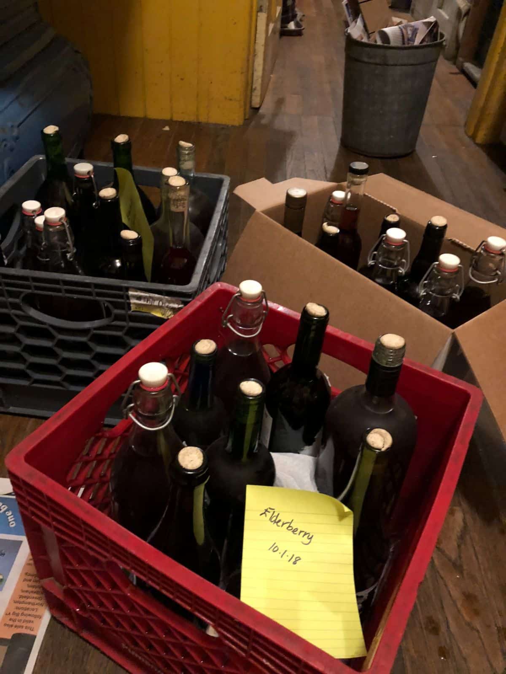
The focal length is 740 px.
Input: What length does the yellow index card at pixel (302,567) have? Tell me briefly.
Output: 0.158 metres or so.
Input: For my lab report, what is the width of the yellow index card at pixel (302,567)? Tell me briefly.
Output: Maybe 0.103 metres.
Input: Tell me if the glass bottle at pixel (235,476) would slide into a 0.036 metres opening without touching the sides. Reply YES or NO.
Output: NO
